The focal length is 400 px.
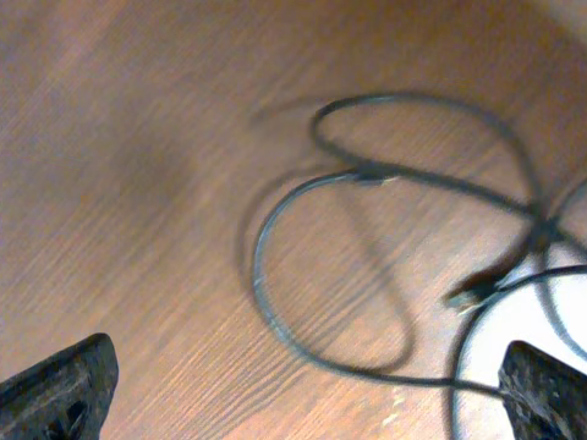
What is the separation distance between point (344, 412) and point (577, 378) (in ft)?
0.75

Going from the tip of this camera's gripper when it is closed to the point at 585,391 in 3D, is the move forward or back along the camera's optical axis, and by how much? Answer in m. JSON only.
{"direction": "back", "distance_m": 0.029}

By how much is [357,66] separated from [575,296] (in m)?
0.21

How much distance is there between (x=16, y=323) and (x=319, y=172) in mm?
250

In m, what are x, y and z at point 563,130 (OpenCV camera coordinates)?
(0.181, -0.060, 0.256)

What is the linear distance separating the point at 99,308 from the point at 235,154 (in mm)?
149

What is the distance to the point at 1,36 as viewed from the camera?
1.003 feet

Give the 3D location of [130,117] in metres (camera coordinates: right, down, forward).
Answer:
(-0.118, -0.074, 0.293)

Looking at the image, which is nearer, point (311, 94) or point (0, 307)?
point (311, 94)

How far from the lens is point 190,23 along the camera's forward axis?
28.8 centimetres

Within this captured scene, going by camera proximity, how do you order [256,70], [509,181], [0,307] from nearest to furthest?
[509,181]
[256,70]
[0,307]

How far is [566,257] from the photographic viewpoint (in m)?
0.26

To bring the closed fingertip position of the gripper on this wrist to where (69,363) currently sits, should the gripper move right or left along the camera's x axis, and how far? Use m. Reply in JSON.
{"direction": "left", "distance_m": 0.049}

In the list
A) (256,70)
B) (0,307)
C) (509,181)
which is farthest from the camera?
(0,307)

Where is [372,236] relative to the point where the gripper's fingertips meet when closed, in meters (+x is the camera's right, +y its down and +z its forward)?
(0.050, -0.023, 0.176)

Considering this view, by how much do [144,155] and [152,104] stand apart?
0.04 metres

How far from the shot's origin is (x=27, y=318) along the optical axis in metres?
0.30

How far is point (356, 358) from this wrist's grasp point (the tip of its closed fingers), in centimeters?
19.0

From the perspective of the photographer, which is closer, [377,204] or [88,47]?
[377,204]

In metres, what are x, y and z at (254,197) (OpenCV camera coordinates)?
(-0.027, -0.016, 0.281)

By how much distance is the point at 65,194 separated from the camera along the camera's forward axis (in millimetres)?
298

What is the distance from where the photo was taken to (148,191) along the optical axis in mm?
290

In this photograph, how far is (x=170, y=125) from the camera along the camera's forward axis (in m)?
0.29

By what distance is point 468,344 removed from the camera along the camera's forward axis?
26.2 centimetres

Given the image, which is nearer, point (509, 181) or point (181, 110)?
point (509, 181)

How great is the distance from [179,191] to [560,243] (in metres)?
0.26

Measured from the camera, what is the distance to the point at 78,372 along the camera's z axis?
0.267 feet
